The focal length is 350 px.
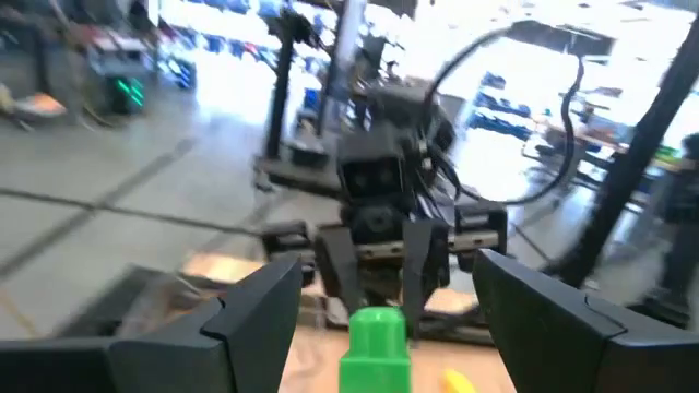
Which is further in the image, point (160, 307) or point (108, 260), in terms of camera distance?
point (108, 260)

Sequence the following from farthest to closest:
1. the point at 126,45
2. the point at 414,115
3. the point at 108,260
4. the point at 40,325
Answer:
the point at 126,45
the point at 108,260
the point at 40,325
the point at 414,115

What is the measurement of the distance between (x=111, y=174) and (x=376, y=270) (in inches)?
129.03

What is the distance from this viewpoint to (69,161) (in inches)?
114.94

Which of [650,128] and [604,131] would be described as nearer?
[650,128]

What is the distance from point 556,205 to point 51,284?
16.819 feet

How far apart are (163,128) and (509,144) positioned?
442.6cm

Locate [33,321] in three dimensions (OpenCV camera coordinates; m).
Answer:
(-1.357, 0.516, 1.489)

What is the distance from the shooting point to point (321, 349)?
61.7 cm

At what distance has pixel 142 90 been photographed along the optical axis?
4.512 m

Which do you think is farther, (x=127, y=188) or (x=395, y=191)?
(x=127, y=188)

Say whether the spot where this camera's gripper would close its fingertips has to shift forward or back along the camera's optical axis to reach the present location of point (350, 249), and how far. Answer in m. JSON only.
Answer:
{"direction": "forward", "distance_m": 0.136}

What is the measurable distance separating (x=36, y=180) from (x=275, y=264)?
10.898 ft

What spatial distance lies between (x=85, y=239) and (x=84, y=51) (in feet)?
9.122

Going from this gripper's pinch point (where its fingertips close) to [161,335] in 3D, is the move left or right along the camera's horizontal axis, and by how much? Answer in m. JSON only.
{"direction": "left", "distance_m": 0.042}

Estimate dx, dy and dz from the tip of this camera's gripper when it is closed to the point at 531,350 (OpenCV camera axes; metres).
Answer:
(0.029, 0.014, -0.033)

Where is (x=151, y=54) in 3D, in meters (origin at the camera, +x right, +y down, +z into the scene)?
(-2.579, -1.877, 4.495)

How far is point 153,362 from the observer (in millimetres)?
41

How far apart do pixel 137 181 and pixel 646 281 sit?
4544 millimetres

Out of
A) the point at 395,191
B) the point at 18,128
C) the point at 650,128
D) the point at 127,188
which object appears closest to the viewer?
the point at 395,191

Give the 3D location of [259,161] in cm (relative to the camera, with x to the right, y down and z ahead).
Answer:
(-27.0, -11.4, 103.0)

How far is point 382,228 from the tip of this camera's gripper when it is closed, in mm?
160

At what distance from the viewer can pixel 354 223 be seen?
27.3 cm

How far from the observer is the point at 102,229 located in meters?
2.184

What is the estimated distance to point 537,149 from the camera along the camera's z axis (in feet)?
15.829

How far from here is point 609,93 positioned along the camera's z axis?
14.105 feet

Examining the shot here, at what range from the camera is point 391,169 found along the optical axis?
260 millimetres
